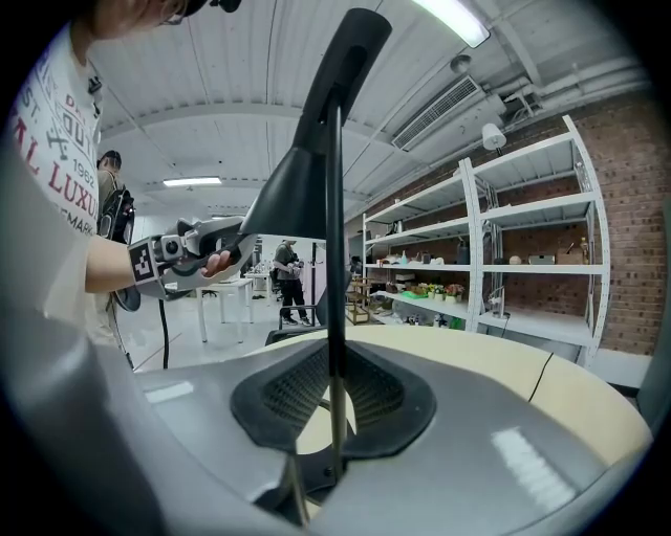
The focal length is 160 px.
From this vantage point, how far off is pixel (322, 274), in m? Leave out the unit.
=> 2.15
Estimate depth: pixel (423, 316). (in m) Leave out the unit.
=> 2.14
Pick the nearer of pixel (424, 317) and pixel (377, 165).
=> pixel (424, 317)
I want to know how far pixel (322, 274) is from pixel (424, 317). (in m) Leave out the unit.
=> 1.63
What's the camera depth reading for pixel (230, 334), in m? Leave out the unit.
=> 1.90
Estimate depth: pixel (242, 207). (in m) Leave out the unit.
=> 4.54
